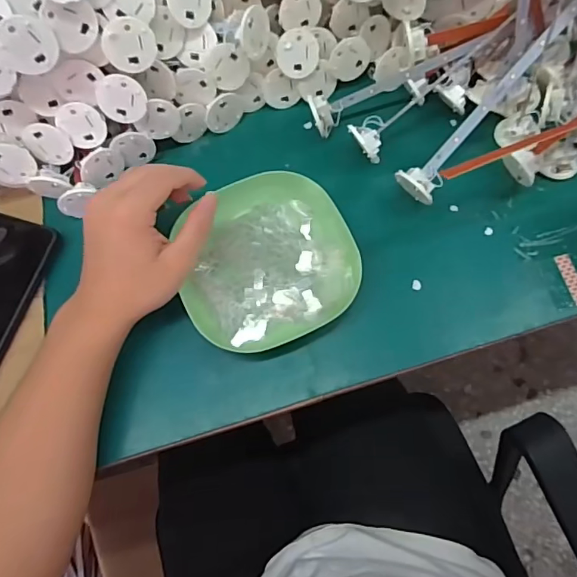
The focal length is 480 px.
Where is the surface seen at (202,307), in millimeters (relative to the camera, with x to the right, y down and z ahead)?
(-69, 15, 388)

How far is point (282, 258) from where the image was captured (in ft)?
1.32

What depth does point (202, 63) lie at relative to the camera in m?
0.42

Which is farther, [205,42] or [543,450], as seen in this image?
[543,450]

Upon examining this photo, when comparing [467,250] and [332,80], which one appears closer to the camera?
[467,250]

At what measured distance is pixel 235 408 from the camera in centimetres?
37.6

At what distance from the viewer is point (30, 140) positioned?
40.6cm

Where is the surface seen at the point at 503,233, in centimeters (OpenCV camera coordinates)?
(18.6, -4.8, 40.7)

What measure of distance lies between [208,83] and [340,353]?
26.2cm

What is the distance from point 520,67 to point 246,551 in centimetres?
65.6

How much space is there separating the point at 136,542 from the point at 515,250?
0.71m

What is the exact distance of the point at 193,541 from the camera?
0.62 m

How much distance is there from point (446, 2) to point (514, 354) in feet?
2.91

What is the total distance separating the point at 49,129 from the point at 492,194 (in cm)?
38.5

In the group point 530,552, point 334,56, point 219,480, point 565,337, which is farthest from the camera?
point 565,337

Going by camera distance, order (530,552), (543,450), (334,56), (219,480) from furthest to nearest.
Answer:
(530,552) > (219,480) > (543,450) > (334,56)

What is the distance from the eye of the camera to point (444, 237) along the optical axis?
1.340ft

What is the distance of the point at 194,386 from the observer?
1.238ft

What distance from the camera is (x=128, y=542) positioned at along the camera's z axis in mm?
754

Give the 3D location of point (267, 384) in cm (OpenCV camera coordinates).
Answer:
(-1.6, 7.6, 37.8)

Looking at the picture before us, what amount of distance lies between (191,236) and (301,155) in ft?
0.47

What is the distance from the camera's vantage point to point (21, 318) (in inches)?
15.85

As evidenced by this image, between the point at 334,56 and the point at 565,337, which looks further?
the point at 565,337
